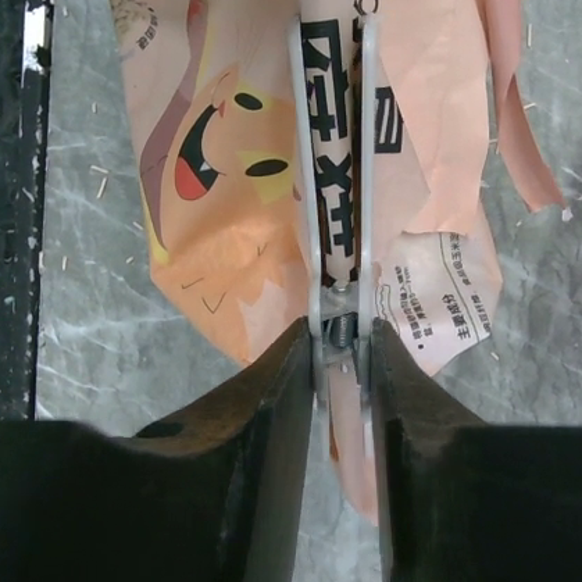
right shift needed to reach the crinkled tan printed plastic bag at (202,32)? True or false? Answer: false
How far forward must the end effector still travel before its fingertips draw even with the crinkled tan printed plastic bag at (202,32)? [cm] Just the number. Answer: 8.8
